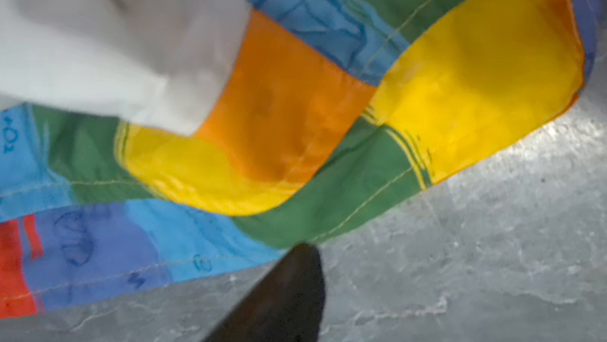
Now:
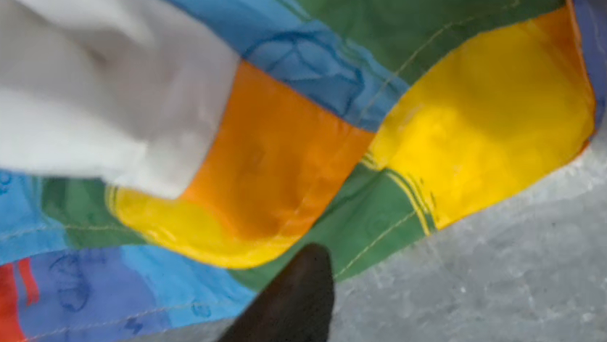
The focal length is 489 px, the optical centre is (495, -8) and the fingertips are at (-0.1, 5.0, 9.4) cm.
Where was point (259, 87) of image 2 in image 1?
[270, 36]
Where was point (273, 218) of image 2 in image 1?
[279, 162]
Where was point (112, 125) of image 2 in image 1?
[134, 62]
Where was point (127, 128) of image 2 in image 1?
[149, 66]
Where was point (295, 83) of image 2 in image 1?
[303, 35]
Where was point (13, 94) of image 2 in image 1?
[43, 28]
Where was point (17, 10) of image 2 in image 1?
out of view
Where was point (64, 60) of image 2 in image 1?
[89, 2]
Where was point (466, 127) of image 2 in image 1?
[461, 85]
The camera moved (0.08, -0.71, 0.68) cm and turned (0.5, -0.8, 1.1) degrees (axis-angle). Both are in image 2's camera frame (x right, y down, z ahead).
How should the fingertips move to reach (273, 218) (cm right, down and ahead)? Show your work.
Same point in image 1: (279, 162)
Lens distortion: small
Without the rotation = (279, 162) rotated by (-0.5, 0.8, -1.1) degrees = (290, 170)
Shift in y = 170 - 218 = -48 px
Pixels from centre = 170 - (-8) = 178 px
Depth = (focal length × move down - pixels from centre × move ahead) / shift = (489 × (-0.71) - 178 × 0.68) / (-48) = (-347.19 - 121.04) / (-48) = -468.23 / (-48) = 9.8 cm
Right of the camera ≈ -4.5 cm
Down from the camera ≈ 4.2 cm
From the fingertips = (right, down, depth) - fingertips = (-4.5, 4.2, 9.8) - (-0.1, 5.0, 9.4) = (-4.4, -0.8, 0.4) cm
Between the fingers? maybe
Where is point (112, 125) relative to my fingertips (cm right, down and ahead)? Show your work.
Same point in image 1: (134, 62)
Lens distortion: small, but non-square pixels can throw off triangulation
Estimated depth ≈ 8.7 cm
Right of the camera ≈ -6.9 cm
Down from the camera ≈ 2.2 cm
From the fingertips = (right, down, depth) - fingertips = (-6.9, 2.2, 8.7) - (-0.1, 5.0, 9.4) = (-6.8, -2.8, -0.7) cm
Between the fingers? no
